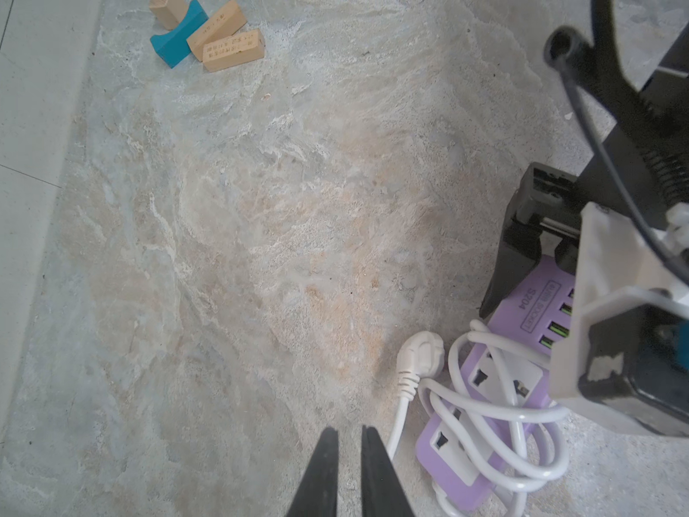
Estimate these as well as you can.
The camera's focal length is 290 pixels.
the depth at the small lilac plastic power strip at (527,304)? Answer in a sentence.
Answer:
The camera is separated from the small lilac plastic power strip at (527,304) by 17.9cm.
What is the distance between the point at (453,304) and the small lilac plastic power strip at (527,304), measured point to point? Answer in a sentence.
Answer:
The distance separating the point at (453,304) and the small lilac plastic power strip at (527,304) is roughly 6.9cm.
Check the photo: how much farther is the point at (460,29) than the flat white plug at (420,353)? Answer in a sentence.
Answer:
Measured from the camera, the point at (460,29) sits behind the flat white plug at (420,353) by 8.0cm.
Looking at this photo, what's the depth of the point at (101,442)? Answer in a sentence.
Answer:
The camera sees the point at (101,442) at a depth of 31.0cm.
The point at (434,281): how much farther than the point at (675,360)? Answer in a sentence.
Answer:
The difference in camera distance, the point at (434,281) minus the point at (675,360), is 16.2cm.
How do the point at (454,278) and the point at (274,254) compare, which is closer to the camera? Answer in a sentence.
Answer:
Comparing how far the point at (454,278) and the point at (274,254) are from the camera, the nearer is the point at (454,278).
